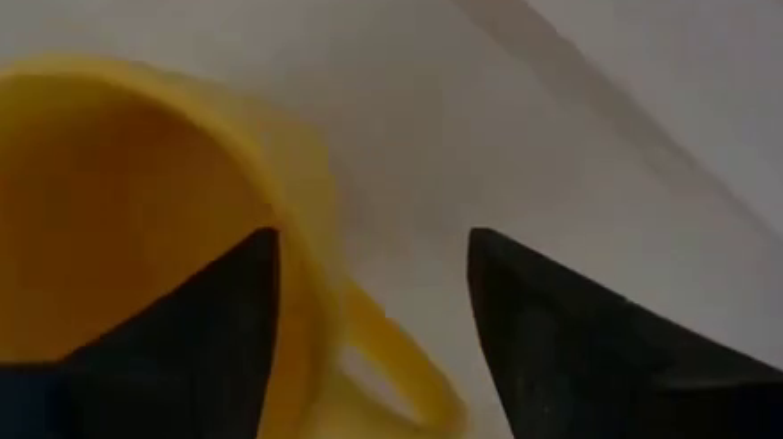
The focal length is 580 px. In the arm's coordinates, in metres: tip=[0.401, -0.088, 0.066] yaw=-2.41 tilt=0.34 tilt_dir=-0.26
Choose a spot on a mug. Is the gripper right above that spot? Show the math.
Mug: pixel (81, 173)
Spot straight below the gripper: (409, 204)
Offset right in the image ≈ -0.079 m
Offset up in the image ≈ 0.014 m
Image right, in the arm's axes = (cos(yaw), sin(yaw)) = (cos(-2.41), sin(-2.41)) = (-0.744, -0.668)
Image up, in the arm's axes = (-sin(yaw), cos(yaw)) = (0.668, -0.744)
Move = offset right × image right + offset up × image up = -0.079 × (-0.744, -0.668) + 0.014 × (0.668, -0.744) = (0.068, 0.042) m
Goal = tip + move = (0.401, -0.088) + (0.068, 0.042) = (0.469, -0.046) m
Length of the move = √(0.068² + 0.042²) = 0.080 m
Lined up (within 0.02 m)? 0.080 ≥ 0.02, so no
